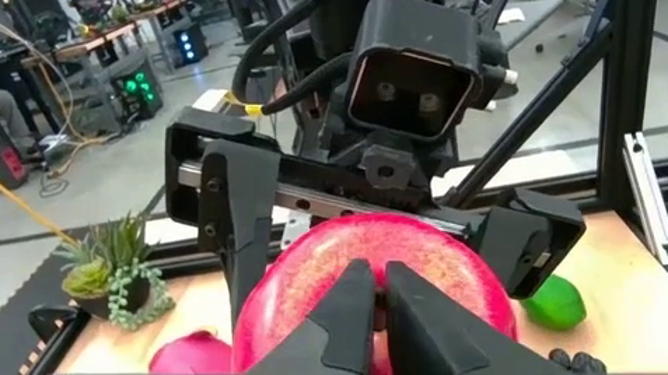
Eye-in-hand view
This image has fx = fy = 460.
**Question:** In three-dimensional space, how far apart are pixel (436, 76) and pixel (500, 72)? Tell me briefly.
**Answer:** Around 4.8cm, point to point.

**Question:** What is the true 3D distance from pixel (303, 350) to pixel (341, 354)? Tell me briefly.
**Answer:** About 0.5cm.

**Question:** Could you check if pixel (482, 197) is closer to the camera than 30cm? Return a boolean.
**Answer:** False

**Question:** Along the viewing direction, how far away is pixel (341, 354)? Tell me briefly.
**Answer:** I'd say 6.3cm.

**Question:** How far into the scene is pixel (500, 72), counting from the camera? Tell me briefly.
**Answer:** It's 21.0cm away.

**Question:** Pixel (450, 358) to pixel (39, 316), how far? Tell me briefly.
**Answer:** That's roughly 71.7cm.

